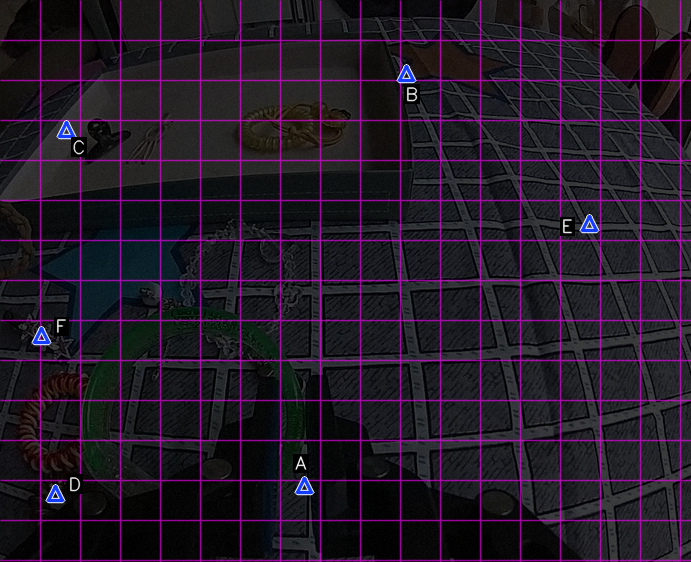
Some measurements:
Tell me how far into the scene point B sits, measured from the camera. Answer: 13.2 inches.
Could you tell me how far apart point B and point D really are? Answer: 15.6 inches.
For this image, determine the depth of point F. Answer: 7.2 inches.
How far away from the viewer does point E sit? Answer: 8.9 inches.
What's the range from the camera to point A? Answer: 5.7 inches.
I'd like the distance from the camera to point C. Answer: 11.3 inches.
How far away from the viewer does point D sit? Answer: 5.0 inches.
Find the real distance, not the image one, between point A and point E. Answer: 8.8 inches.
